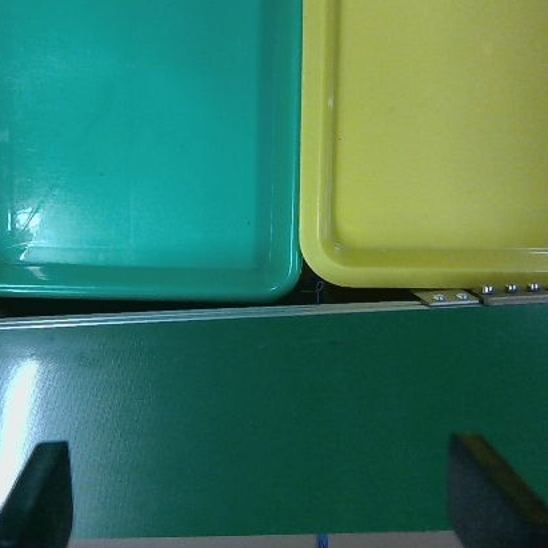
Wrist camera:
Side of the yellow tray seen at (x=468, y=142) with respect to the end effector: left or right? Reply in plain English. Going by the photo, right.
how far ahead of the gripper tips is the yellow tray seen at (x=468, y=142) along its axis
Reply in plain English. About 29.7 centimetres.
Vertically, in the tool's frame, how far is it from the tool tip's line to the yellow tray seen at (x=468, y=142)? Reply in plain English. A correction of 8.7 centimetres up.
